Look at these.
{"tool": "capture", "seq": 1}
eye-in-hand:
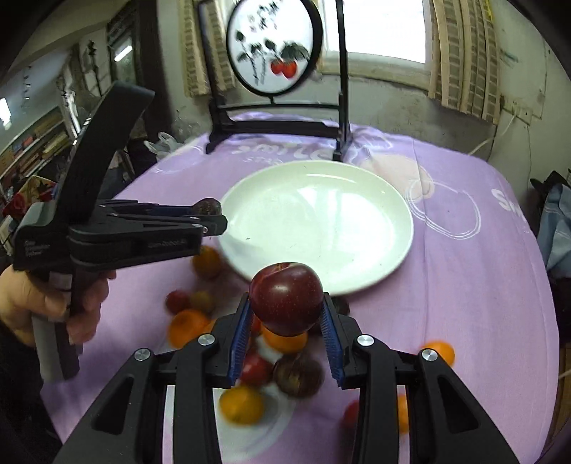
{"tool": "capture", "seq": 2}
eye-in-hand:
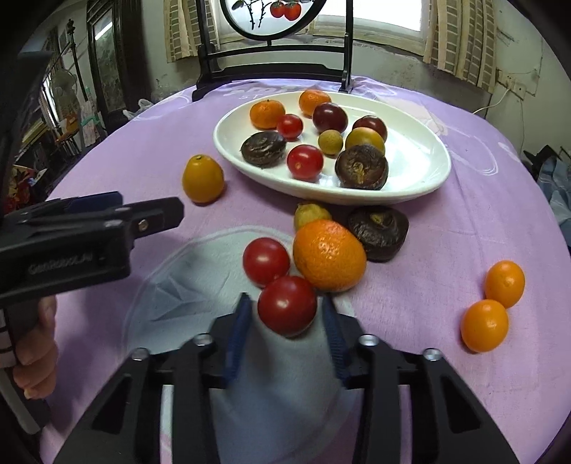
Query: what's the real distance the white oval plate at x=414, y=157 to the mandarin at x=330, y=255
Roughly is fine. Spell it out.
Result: One hundred eighty-nine millimetres.
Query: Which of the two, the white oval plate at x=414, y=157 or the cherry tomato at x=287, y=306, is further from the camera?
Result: The white oval plate.
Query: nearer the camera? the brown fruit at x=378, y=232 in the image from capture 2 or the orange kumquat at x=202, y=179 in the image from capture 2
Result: The brown fruit.
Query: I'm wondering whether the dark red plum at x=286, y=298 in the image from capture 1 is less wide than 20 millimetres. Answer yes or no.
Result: No.
